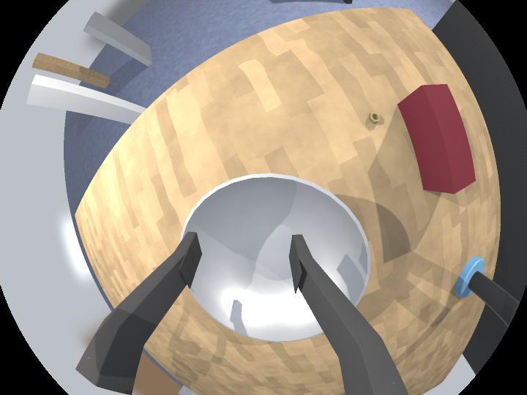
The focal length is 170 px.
Along the direction of approach, how far does the block lie ahead of the tips? Give it in cm. Just the number. Answer: 4.0
Which way in the onboard image, up or down, gets the tool pointing at the bowl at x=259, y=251? Answer: down
how far from the nut are the gripper tips right now
Give it in cm. Just the number. Answer: 21.0
Which is closer to the hand's fingertips, the point at x=449, y=168 or the point at x=372, y=61? Answer: point at x=449, y=168
